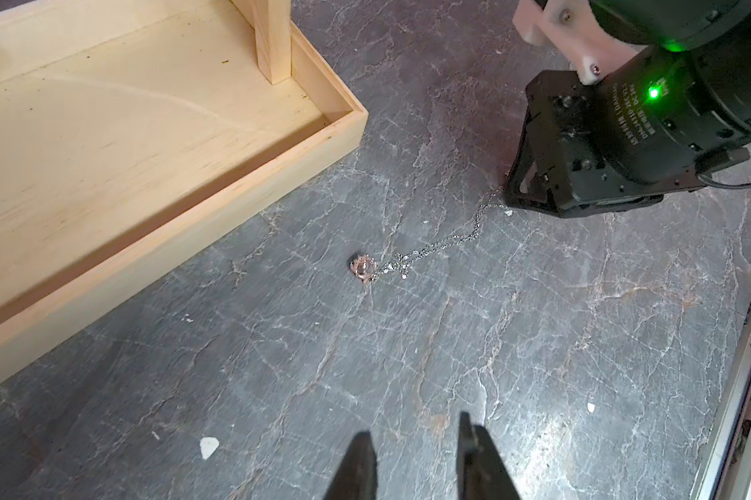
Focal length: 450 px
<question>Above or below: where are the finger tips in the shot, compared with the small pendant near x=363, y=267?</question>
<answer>In the shot, the finger tips are below the small pendant near x=363, y=267.</answer>
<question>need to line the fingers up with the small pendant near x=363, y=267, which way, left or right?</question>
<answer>It's left for the small pendant near x=363, y=267.</answer>
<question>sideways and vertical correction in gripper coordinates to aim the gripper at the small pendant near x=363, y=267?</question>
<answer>Shift 35 mm left and 72 mm down.</answer>
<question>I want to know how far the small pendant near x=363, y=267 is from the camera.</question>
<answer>Roughly 274 mm from the viewpoint.</answer>
